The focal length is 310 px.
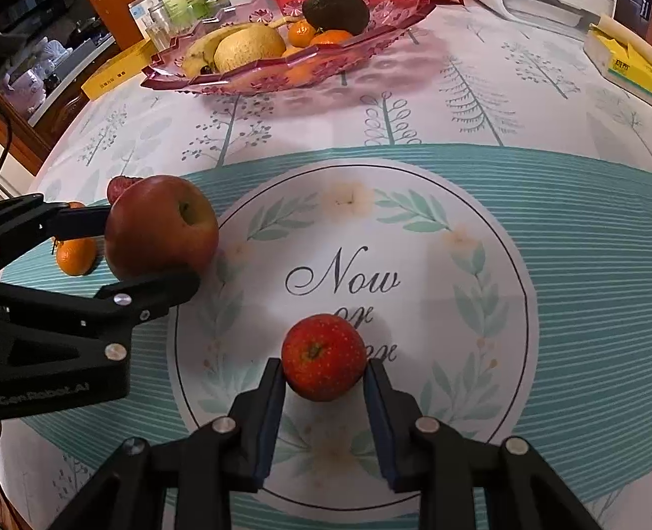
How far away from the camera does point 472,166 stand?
176 mm

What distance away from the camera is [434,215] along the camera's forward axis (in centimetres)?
16.4

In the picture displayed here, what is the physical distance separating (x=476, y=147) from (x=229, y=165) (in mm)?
179

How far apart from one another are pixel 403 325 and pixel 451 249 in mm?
49

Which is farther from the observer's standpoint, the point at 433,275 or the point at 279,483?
the point at 433,275

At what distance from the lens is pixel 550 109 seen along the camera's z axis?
0.636 feet

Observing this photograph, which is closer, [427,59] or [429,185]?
[429,185]

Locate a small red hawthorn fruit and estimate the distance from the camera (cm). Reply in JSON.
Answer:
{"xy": [322, 355], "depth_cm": 10.0}

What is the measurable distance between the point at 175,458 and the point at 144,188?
0.409ft

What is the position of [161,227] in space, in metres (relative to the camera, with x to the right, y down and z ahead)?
(-0.079, -0.019, 0.132)

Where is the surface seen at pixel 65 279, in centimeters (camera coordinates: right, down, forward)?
(-23.8, 0.8, 20.5)

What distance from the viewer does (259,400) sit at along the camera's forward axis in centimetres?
8.7

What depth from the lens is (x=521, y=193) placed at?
0.161 metres

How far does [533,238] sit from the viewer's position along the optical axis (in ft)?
0.483

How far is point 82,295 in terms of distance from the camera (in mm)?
192

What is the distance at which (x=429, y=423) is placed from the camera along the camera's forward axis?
0.073m

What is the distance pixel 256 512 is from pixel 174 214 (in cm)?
15.2
